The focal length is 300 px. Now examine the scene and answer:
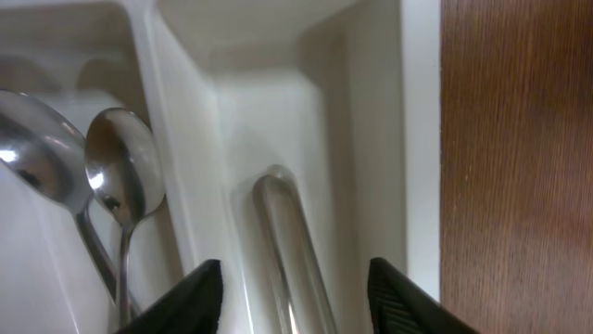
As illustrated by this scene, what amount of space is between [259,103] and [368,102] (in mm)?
57

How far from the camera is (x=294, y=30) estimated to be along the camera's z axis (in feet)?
0.475

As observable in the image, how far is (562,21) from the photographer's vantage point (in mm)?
166

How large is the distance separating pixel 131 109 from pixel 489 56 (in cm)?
19.5

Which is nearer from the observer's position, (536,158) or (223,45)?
(223,45)

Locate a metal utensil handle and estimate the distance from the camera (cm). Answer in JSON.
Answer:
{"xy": [289, 243], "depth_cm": 18.0}

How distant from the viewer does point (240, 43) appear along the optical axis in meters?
0.145

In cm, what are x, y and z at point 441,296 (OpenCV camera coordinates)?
(9.5, 8.5, 19.8)

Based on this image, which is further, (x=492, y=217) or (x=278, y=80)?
(x=492, y=217)

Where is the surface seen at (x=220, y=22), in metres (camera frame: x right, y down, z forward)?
(-0.034, -0.063, 0.129)

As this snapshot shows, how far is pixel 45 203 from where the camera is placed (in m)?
0.163

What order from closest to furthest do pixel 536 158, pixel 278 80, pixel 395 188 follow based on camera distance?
pixel 395 188
pixel 278 80
pixel 536 158

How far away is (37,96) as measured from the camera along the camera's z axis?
148mm

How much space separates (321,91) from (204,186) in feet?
0.259

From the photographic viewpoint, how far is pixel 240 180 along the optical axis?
6.75 inches

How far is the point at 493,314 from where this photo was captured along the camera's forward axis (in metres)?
0.205

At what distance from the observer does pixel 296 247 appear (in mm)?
180

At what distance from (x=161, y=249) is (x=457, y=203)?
0.589 ft
